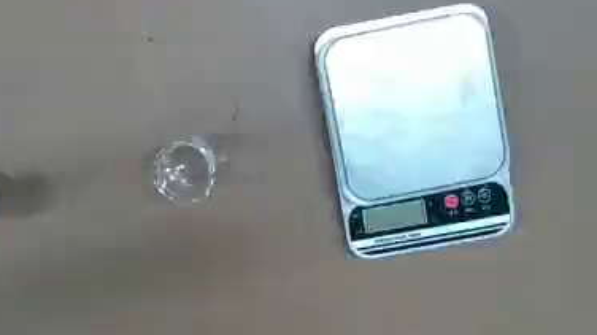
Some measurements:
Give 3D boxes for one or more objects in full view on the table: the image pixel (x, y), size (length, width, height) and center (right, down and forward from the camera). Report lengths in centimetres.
silver digital scale: [413, 113], [20.2, 14.6, 3.2], [9.9, -2.8, 53.7] cm

